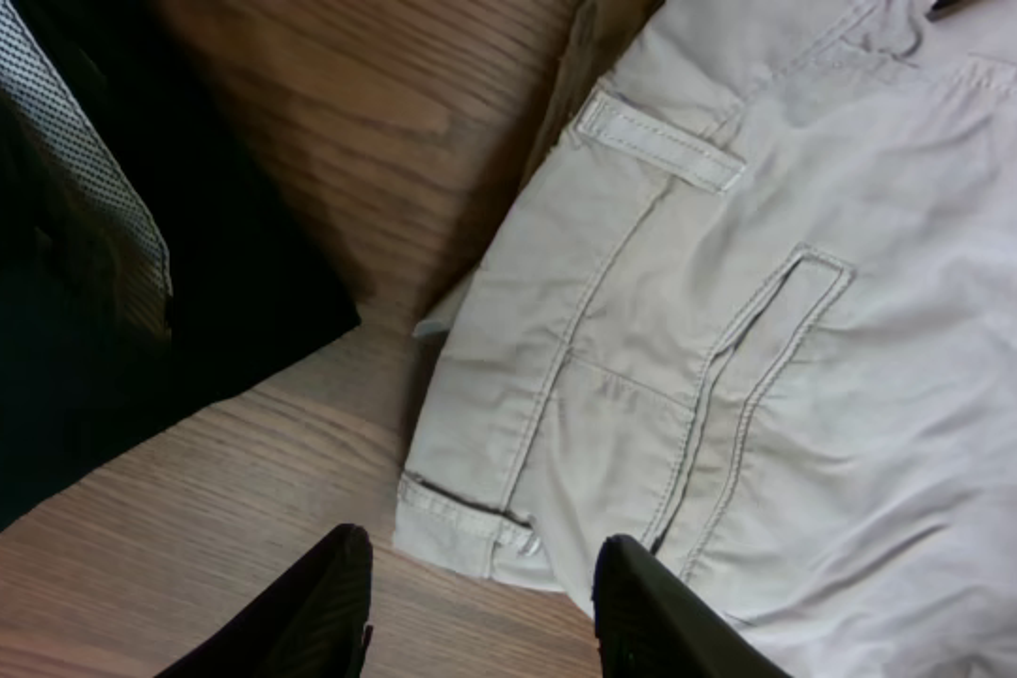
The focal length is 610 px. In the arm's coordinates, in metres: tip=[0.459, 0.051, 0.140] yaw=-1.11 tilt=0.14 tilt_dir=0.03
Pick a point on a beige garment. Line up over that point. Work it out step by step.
Beige garment: at (759, 383)
Going straight down, the gripper lands at: (467, 335)
Error right in the image ≈ 0.102 m
Error up in the image ≈ -0.021 m
Image right, in the arm's axes = (cos(yaw), sin(yaw)) = (cos(-1.11), sin(-1.11)) = (0.445, -0.896)
Image up, in the arm's axes = (-sin(yaw), cos(yaw)) = (0.896, 0.445)
Move = error right * image right + error up * image up = 0.102 * (0.445, -0.896) + (-0.021) * (0.896, 0.445) = (0.027, -0.101) m
New position = tip + move = (0.459, 0.051) + (0.027, -0.101) = (0.486, -0.050) m
Length of the move = sqrt(0.027^2 + (-0.101)^2) = 0.105 m
Already lined up (within 0.02 m)? 0.105 >= 0.02, so no
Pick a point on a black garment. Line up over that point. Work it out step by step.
Black garment: at (31, 388)
Going straight down, the gripper lands at: (467, 335)
Error right in the image ≈ -0.125 m
Error up in the image ≈ -0.006 m
Image right, in the arm's axes = (cos(yaw), sin(yaw)) = (cos(-1.11), sin(-1.11)) = (0.445, -0.896)
Image up, in the arm's axes = (-sin(yaw), cos(yaw)) = (0.896, 0.445)
Move = error right * image right + error up * image up = -0.125 * (0.445, -0.896) + (-0.006) * (0.896, 0.445) = (-0.061, 0.109) m
New position = tip + move = (0.459, 0.051) + (-0.061, 0.109) = (0.398, 0.160) m
Length of the move = sqrt((-0.061)^2 + 0.109^2) = 0.125 m
Already lined up (within 0.02 m)? 0.125 >= 0.02, so no
